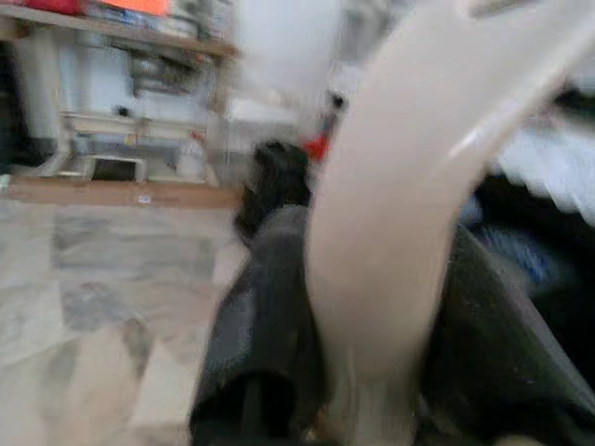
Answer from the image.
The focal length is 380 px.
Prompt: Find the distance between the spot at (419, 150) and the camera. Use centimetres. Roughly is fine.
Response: ~8 centimetres

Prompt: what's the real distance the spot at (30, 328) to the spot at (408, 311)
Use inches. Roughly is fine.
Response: ~48 inches

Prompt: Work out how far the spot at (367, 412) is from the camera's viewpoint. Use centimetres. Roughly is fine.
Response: ~6 centimetres

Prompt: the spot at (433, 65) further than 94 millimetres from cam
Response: Nope

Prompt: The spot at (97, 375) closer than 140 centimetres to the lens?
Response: Yep

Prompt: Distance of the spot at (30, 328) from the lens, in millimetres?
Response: ~997 millimetres

